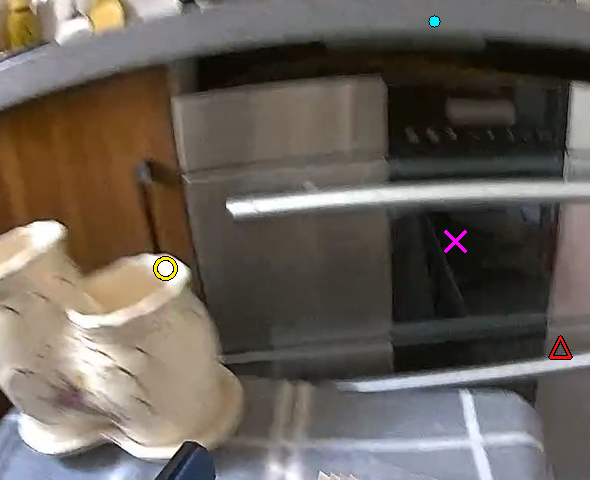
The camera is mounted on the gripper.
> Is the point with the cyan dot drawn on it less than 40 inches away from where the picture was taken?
Yep.
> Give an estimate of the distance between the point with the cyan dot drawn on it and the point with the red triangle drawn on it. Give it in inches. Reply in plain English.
It's about 16.6 inches.
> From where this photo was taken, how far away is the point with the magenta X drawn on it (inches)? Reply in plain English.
19.2 inches or so.
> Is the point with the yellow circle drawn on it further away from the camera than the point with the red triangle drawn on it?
Nope.
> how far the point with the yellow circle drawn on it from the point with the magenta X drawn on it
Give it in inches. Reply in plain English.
About 12.3 inches.
